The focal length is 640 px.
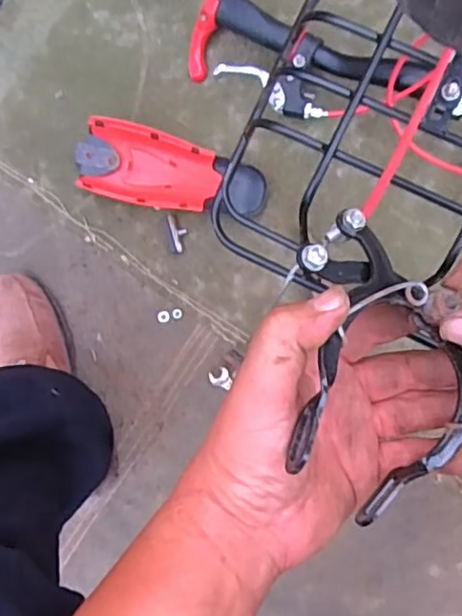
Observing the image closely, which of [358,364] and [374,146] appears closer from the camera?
[358,364]

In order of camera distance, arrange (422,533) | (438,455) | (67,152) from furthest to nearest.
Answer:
(67,152) → (422,533) → (438,455)

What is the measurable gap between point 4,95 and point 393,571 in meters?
0.67

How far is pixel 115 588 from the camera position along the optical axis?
0.26 metres

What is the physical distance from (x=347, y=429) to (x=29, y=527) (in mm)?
211

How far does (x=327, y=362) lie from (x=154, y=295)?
1.483 ft

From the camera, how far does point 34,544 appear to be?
15.02 inches

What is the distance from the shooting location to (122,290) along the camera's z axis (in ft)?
2.30

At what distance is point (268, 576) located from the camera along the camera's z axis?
11.03 inches

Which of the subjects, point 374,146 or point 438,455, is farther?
point 374,146

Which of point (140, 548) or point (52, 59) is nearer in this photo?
point (140, 548)

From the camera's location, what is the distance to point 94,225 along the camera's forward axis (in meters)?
0.70

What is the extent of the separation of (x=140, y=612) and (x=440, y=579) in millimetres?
493

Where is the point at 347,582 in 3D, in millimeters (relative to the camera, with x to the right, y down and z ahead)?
(123, 290, 657)

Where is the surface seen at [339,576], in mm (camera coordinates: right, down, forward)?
(114, 284, 658)

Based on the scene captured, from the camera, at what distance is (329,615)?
656mm

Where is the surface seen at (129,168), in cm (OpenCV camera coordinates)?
(-11.0, -15.1, 69.7)

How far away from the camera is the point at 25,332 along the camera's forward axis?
659mm

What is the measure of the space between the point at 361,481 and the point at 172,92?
1.707 ft

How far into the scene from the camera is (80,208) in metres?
0.70

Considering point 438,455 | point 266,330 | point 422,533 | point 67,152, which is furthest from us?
point 67,152

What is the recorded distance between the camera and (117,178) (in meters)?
0.69

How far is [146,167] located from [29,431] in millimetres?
346
